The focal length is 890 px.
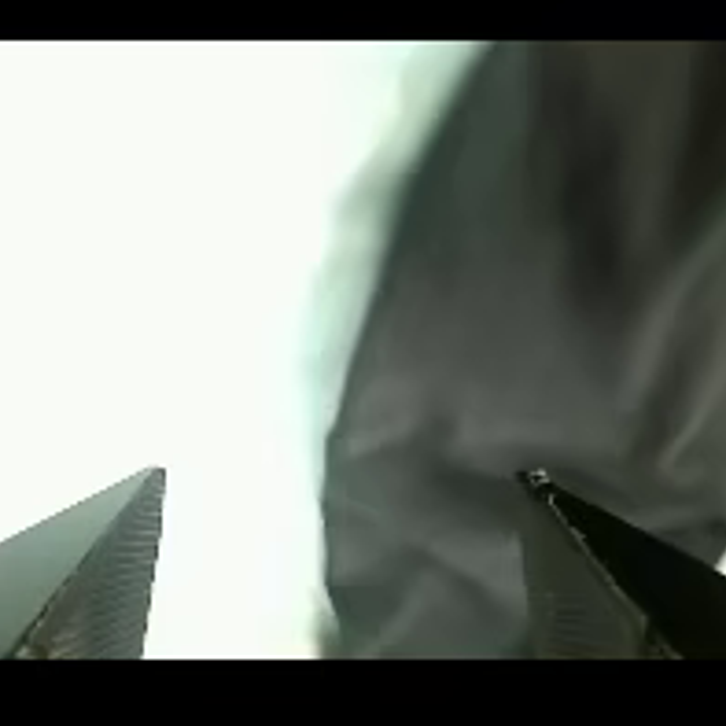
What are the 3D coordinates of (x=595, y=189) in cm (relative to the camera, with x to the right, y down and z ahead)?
(5.1, -3.8, 19.4)

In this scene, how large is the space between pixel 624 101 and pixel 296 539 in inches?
5.52

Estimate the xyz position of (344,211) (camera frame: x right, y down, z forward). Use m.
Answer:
(-0.004, -0.029, 0.170)

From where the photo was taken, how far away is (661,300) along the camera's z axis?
23.2 centimetres

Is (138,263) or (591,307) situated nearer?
(138,263)

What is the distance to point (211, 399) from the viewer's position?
0.192m

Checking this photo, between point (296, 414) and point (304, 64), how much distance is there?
8.7cm

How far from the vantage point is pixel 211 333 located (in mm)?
178

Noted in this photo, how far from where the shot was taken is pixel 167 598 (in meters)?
0.240

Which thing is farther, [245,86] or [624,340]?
[624,340]

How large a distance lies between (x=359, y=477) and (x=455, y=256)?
72mm

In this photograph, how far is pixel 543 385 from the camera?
0.780 feet

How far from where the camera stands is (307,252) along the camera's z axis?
0.569 feet

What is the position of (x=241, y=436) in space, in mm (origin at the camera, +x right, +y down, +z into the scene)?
(-28, 17, 204)

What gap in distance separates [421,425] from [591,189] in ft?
0.241

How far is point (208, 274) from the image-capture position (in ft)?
0.549

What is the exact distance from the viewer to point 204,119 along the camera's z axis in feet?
0.475

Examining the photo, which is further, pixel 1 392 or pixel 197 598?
pixel 197 598

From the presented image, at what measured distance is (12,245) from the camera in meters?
0.146

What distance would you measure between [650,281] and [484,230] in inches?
2.34
